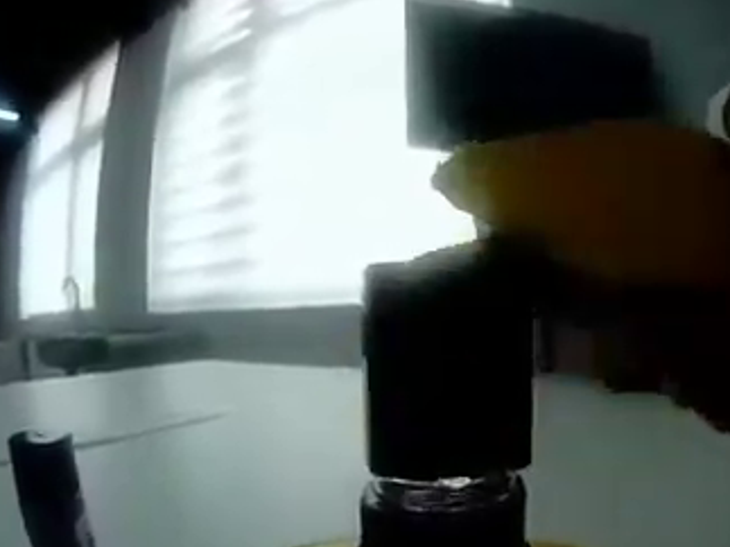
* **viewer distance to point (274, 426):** 0.51 m
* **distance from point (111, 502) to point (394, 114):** 1.40 m
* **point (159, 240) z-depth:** 2.17 m
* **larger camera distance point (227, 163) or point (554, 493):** Point (227, 163)
